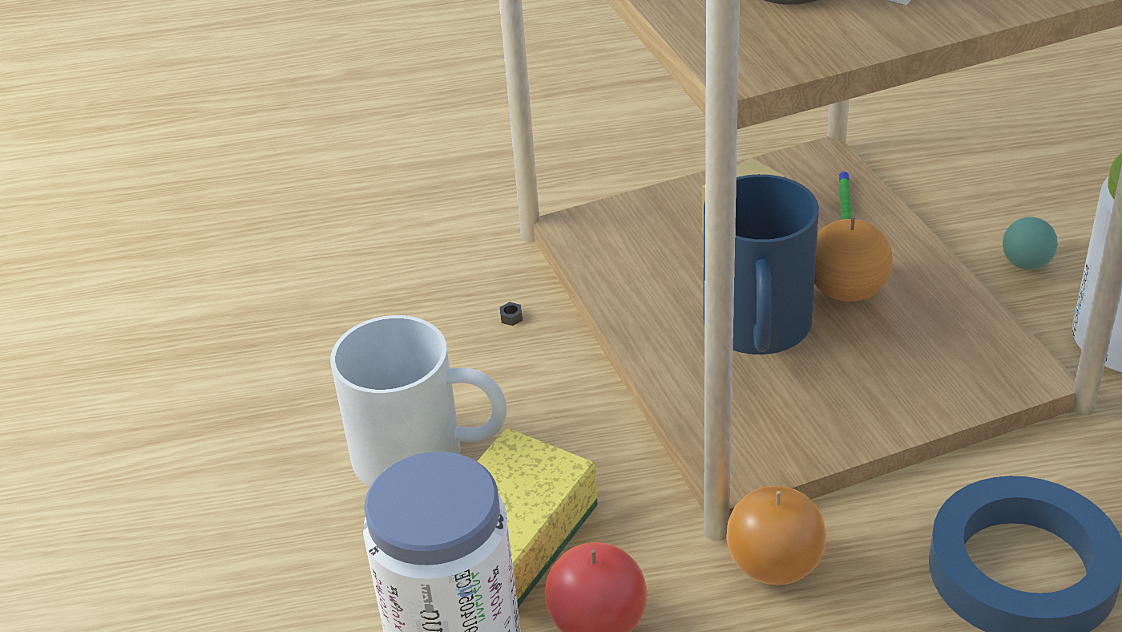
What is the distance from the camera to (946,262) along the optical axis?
114.7 centimetres

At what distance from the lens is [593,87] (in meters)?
1.394

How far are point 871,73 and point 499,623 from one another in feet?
1.174

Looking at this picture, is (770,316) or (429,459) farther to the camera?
(770,316)

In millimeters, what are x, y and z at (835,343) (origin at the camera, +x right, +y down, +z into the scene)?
(194, 20, 1085)

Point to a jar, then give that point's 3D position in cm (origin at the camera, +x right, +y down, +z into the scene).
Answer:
[440, 547], at (-6.2, 11.9, 78.9)

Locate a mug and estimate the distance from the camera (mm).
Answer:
[409,407], 976 mm

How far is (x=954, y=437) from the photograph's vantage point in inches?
39.92

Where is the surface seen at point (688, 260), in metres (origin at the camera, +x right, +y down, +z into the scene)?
(0.097, -0.042, 1.167)

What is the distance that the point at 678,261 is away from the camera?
116.7 centimetres

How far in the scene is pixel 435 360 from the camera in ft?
3.370

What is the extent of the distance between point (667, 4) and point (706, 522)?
327mm

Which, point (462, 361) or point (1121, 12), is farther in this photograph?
point (462, 361)

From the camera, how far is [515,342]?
1133mm

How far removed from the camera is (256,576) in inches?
38.37

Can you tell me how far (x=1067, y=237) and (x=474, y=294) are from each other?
1.518ft

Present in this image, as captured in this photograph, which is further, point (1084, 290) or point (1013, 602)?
point (1084, 290)

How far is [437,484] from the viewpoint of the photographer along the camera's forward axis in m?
0.821

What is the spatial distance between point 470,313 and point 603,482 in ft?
0.671
